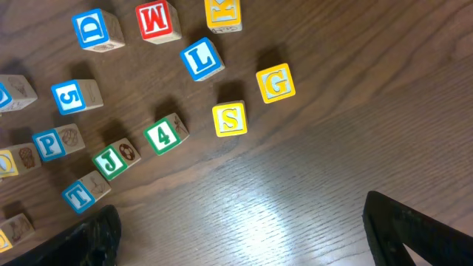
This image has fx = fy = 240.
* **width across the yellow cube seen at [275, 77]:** 30 mm
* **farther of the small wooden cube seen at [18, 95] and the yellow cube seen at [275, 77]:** The small wooden cube
